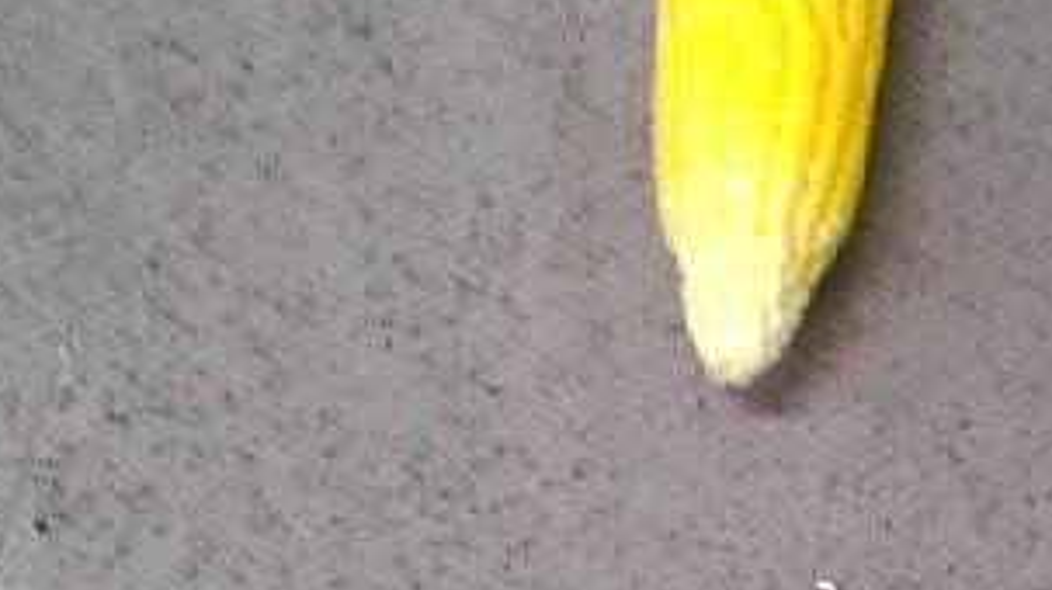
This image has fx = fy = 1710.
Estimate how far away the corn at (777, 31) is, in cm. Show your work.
Real size ≈ 4.5 cm
Endpoints: (661, 20), (883, 42)
Apparent size = sqrt((883 - 661)^2 + (42 - 20)^2) = 223 px
Distance from the camera = focal length * real size / apparent size = 1710 * 4.5 / 223 = 34.5 cm
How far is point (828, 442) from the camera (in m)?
0.326
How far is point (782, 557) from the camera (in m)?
0.312
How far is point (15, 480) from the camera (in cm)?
31.9
